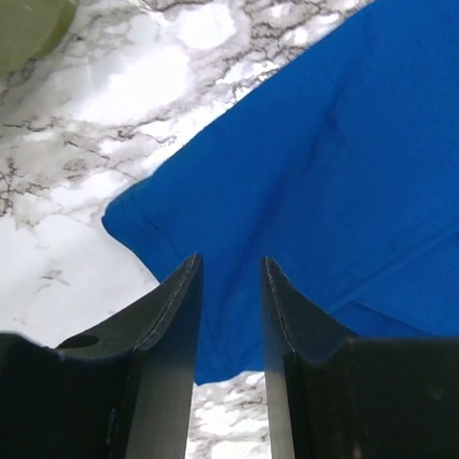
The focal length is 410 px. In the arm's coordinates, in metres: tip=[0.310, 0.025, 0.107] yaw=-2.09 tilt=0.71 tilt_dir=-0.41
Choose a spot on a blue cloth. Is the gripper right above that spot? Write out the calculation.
Blue cloth: at (389, 167)
Going straight down, the gripper lands at: (251, 223)
Gap right in the image ≈ 0.074 m
Gap up in the image ≈ 0.031 m
Image right, in the arm's axes = (cos(yaw), sin(yaw)) = (cos(-2.09), sin(-2.09)) = (-0.496, -0.868)
Image up, in the arm's axes = (-sin(yaw), cos(yaw)) = (0.868, -0.496)
Move = gap right × image right + gap up × image up = 0.074 × (-0.496, -0.868) + 0.031 × (0.868, -0.496) = (-0.010, -0.080) m
Goal = tip + move = (0.310, 0.025) + (-0.010, -0.080) = (0.300, -0.055) m
Length of the move = √((-0.010)² + (-0.080)²) = 0.081 m
Lined up (within 0.02 m)? 0.081 ≥ 0.02, so no
